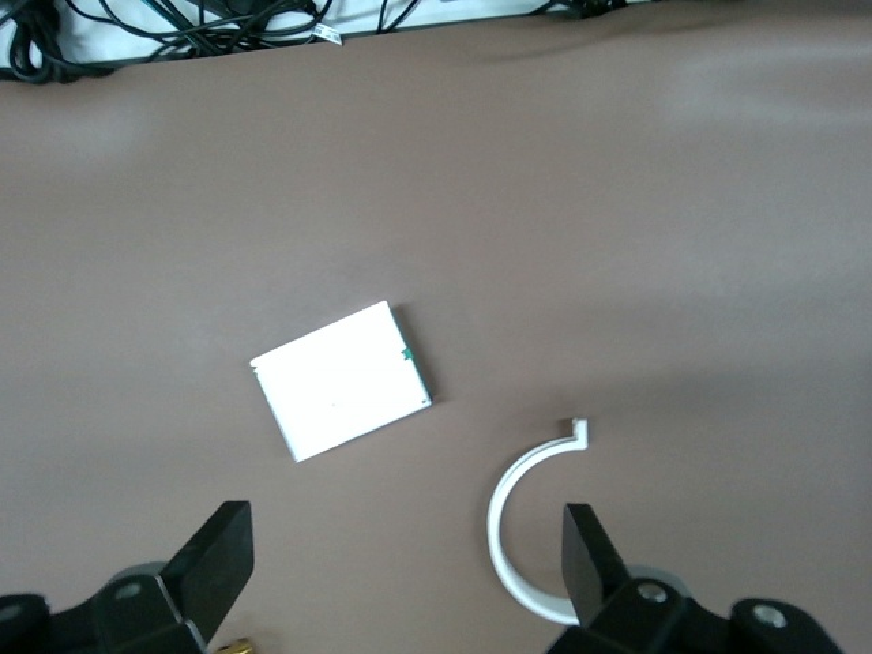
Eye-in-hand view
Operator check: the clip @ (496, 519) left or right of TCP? Right
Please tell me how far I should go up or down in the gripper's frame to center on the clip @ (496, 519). Down by 131 mm
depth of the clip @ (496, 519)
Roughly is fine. 470 mm
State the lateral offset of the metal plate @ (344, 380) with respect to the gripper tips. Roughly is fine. Left by 74 mm
